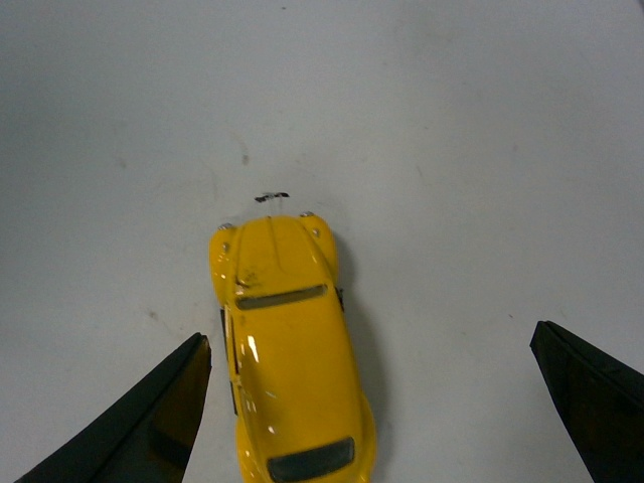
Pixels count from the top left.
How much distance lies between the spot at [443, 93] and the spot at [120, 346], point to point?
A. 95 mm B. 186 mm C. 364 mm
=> B
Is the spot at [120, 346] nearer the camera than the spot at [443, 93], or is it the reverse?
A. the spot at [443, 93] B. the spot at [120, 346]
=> B
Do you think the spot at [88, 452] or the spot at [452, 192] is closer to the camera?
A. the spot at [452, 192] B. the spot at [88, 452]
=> B
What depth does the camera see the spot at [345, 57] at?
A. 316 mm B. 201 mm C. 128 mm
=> B
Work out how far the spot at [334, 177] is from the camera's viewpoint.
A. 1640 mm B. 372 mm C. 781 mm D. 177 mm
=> D
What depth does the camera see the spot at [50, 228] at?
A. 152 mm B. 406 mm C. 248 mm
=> A
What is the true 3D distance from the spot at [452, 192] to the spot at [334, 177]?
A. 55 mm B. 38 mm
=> A
